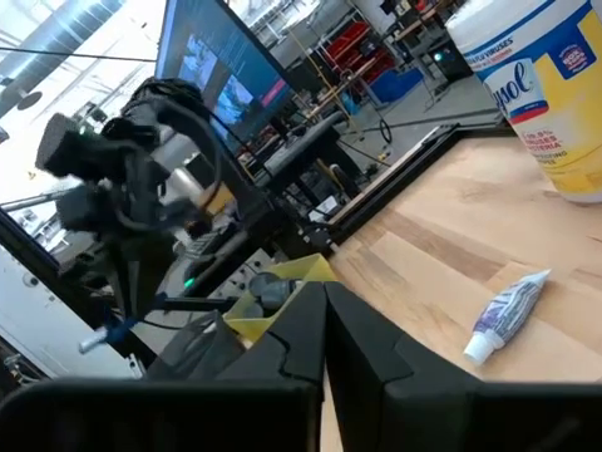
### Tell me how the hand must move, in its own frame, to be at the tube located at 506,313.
16.7 centimetres right / 12.2 centimetres down / 18.4 centimetres forward

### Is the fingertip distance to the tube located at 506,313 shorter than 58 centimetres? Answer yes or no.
yes

